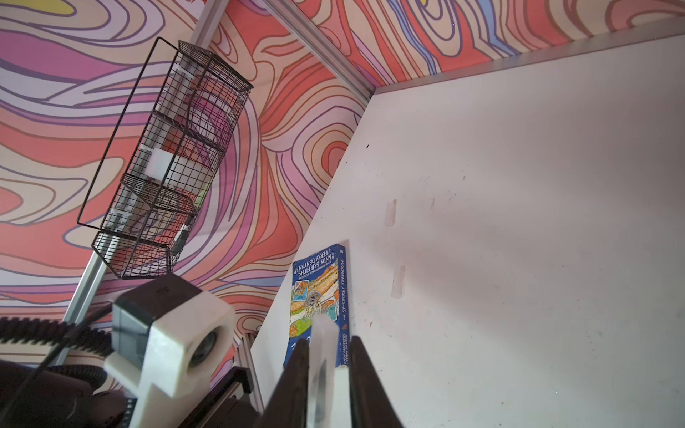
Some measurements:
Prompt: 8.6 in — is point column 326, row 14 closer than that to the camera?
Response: no

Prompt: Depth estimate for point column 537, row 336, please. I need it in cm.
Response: 22.9 cm

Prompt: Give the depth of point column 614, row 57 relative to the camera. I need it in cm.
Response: 26.3 cm

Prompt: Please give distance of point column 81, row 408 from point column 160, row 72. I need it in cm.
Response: 51.8 cm

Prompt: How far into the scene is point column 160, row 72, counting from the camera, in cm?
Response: 46.5 cm

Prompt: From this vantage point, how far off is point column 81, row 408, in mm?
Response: 146 mm

